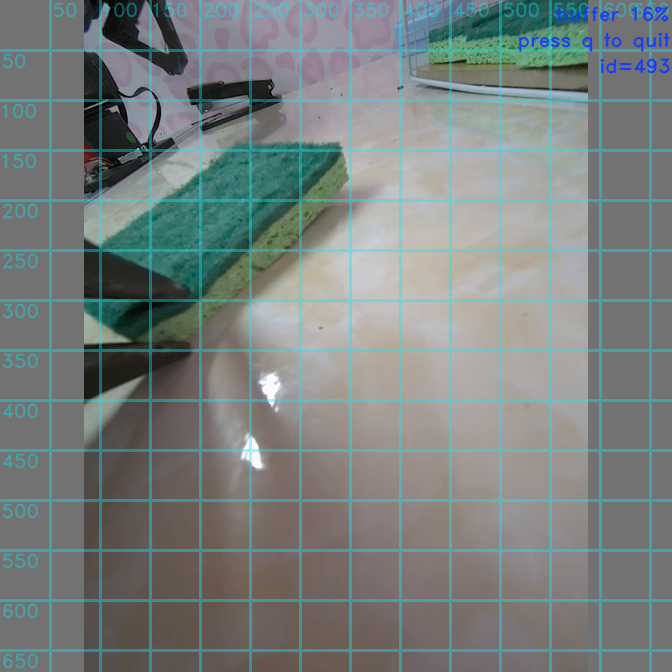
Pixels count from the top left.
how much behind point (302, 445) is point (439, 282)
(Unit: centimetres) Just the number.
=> 2.0
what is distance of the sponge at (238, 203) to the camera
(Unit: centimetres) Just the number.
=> 11.7
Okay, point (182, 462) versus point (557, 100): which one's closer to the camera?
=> point (182, 462)
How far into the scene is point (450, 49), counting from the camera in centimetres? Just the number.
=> 20.9
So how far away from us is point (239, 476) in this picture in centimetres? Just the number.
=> 6.4
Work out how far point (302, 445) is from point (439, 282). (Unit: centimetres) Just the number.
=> 5.8
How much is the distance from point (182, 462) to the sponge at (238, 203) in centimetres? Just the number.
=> 10.0
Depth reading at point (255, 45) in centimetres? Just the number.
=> 55.3
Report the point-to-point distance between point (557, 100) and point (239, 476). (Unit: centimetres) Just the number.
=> 22.3
